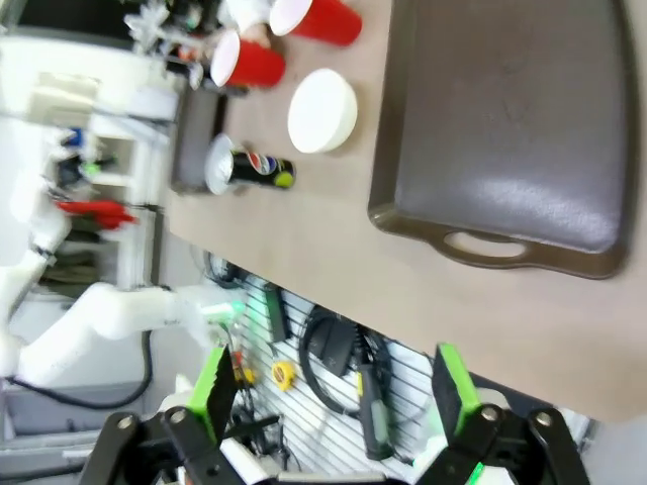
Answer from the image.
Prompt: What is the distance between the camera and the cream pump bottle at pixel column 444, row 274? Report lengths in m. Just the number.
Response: No cream pump bottle visible.

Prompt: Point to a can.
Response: column 253, row 169

